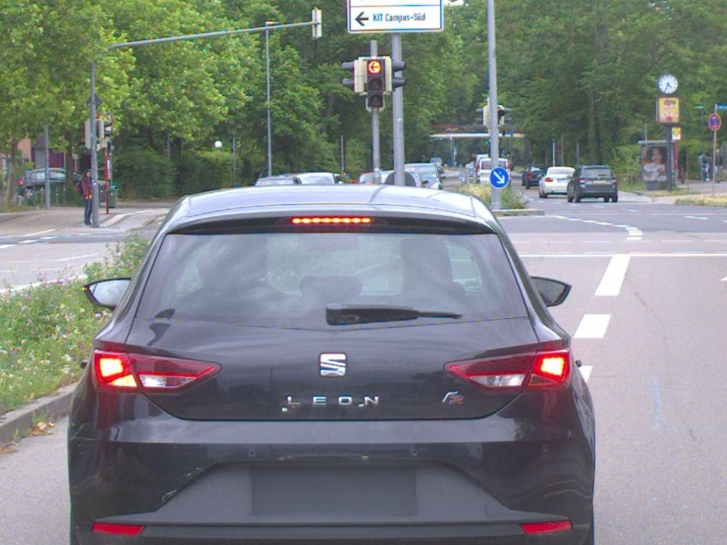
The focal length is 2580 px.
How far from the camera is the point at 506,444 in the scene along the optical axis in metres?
7.64

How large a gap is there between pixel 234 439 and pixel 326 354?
0.38m

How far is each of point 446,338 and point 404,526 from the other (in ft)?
1.85

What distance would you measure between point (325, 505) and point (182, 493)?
0.42 m

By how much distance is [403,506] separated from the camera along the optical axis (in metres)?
7.65

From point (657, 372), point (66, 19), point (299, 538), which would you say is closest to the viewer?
point (299, 538)

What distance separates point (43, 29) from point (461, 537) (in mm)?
68244

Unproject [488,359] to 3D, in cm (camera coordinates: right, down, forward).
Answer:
(37, 26, 758)

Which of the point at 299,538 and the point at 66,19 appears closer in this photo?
the point at 299,538

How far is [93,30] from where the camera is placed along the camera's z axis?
79.4 m

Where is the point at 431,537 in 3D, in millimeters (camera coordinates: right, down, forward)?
(197, 761, 7480)

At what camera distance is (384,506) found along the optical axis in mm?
7634

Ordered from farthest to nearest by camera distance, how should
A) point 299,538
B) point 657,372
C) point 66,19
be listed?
point 66,19
point 657,372
point 299,538

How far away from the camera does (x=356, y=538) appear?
294 inches

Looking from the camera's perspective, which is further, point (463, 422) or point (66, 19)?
point (66, 19)

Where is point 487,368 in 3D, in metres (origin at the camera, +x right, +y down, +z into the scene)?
(0.36, 0.28, 7.57)

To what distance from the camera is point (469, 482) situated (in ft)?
24.8

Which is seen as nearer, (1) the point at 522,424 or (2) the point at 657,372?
(1) the point at 522,424

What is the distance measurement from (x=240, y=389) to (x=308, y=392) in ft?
0.66

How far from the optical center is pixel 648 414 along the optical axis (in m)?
16.1

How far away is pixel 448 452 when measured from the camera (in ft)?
24.9

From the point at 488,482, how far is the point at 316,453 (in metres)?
0.51

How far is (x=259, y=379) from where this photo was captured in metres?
7.55
